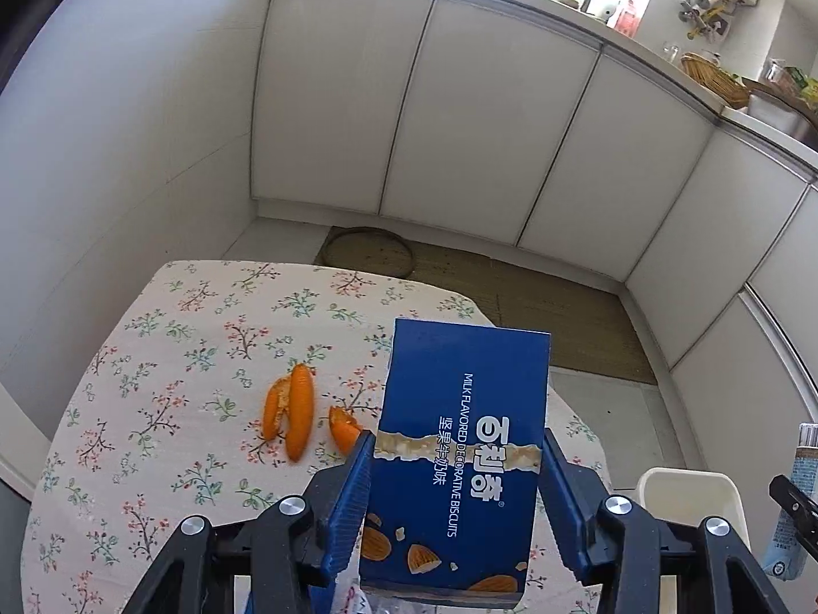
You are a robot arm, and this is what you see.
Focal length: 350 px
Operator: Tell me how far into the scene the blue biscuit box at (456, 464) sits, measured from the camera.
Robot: 10.5 cm
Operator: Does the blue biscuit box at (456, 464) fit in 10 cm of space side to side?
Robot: yes
